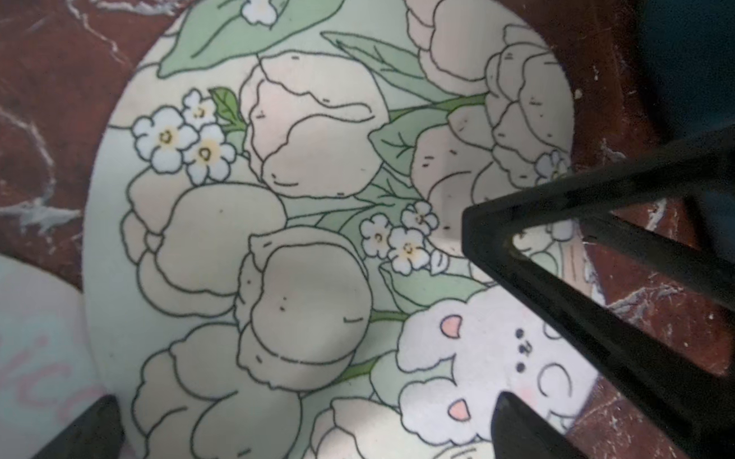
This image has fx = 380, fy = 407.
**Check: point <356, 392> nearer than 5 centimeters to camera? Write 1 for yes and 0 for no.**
0

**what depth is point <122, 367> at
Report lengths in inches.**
3.7 inches

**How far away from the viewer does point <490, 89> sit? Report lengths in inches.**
5.8 inches

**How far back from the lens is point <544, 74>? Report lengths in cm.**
16.4 centimeters

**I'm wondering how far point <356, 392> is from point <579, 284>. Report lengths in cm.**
10.5 centimeters

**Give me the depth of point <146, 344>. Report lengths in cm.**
9.6 centimeters

